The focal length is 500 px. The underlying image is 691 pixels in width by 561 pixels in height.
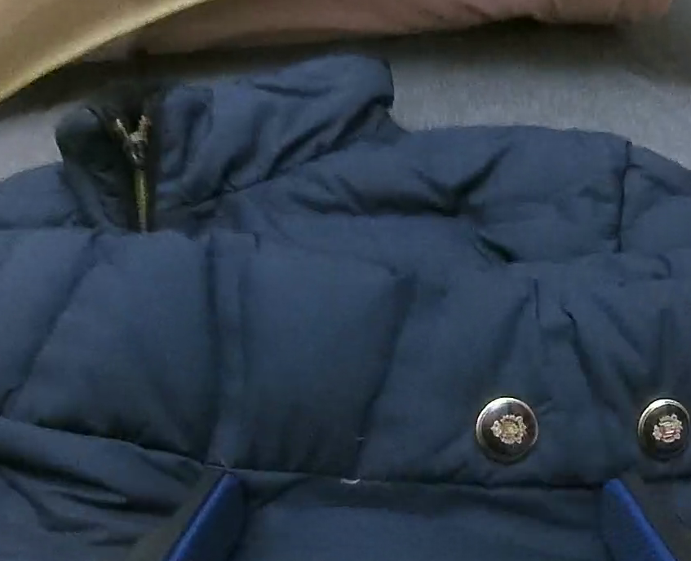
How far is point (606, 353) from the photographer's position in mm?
112

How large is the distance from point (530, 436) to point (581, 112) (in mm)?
252

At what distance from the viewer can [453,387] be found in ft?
0.38

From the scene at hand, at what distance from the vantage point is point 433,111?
11.56 inches

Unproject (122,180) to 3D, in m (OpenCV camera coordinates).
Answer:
(-0.097, -0.044, 0.198)

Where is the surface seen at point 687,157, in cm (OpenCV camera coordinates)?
(20.1, -8.0, 24.2)

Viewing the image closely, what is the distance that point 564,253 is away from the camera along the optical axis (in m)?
0.15

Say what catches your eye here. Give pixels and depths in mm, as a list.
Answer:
- folded navy jacket (328, 350): 122 mm

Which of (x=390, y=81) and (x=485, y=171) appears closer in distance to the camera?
(x=485, y=171)

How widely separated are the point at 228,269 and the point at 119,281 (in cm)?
3.3

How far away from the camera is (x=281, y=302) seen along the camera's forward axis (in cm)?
13.1

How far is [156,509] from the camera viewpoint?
110 mm

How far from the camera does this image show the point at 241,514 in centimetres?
10.6

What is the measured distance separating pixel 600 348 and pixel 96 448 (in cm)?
13.3

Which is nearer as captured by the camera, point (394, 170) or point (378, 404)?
point (378, 404)

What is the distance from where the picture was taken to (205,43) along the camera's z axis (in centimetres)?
42.4

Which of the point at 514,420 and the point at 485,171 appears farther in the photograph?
the point at 485,171

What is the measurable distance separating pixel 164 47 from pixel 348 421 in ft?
1.48
